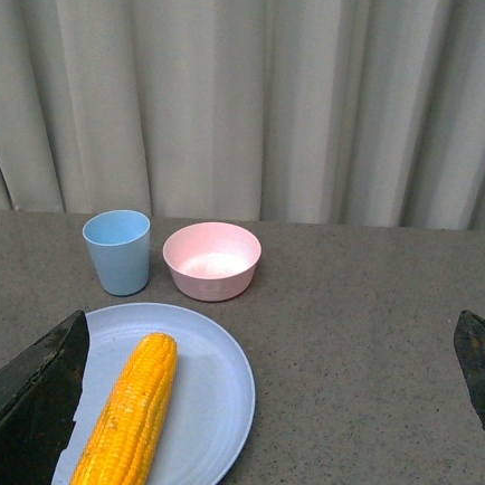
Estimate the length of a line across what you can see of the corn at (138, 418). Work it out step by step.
Actual span ≈ 4.9 cm
Opposite edges: (106, 403), (162, 429)
Span in the image = √((162 − 106)² + (429 − 403)²) = 62 px
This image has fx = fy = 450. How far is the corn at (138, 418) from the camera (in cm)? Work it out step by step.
Depth = focal length × actual span ÷ span in the image = 450 × 4.9 ÷ 62 = 35.6 cm
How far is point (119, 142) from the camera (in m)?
0.636
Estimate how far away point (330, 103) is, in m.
0.595
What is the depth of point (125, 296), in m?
0.542
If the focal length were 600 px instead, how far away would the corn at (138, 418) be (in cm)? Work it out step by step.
Depth = focal length × actual span ÷ span in the image = 600 × 4.9 ÷ 62 = 47.4 cm
